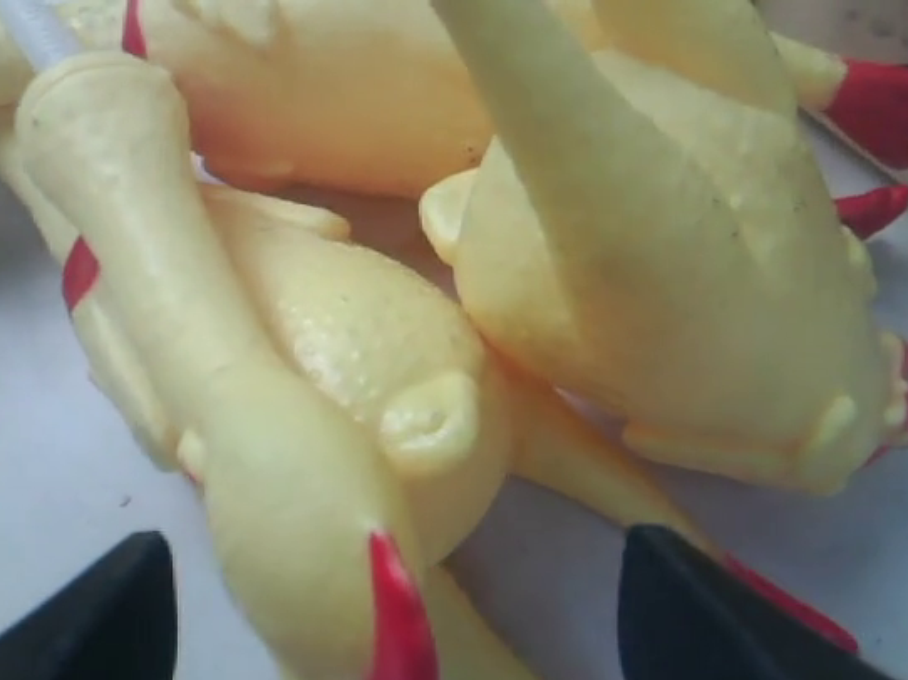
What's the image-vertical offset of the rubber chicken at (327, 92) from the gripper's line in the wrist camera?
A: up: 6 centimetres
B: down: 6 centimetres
A

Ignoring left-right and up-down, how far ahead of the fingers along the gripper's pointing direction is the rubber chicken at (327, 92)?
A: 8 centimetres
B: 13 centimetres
B

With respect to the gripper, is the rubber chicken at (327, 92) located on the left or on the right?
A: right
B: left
B

